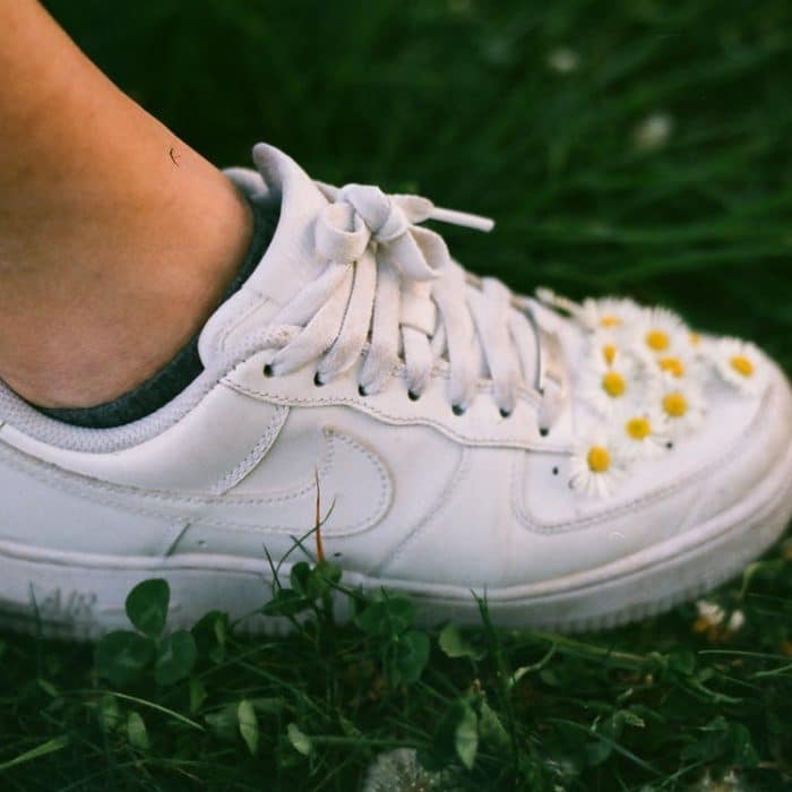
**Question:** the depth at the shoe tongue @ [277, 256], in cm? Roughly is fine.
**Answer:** 47 centimeters

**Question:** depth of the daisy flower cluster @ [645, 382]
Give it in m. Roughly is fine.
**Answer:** 0.54 meters

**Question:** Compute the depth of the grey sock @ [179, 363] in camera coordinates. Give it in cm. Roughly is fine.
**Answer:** 48 centimeters

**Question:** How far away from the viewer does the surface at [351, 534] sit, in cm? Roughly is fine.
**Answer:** 51 centimeters

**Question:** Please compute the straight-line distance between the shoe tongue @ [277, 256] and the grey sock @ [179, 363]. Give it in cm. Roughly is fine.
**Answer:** 4 centimeters

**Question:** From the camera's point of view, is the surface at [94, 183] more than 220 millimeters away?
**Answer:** yes

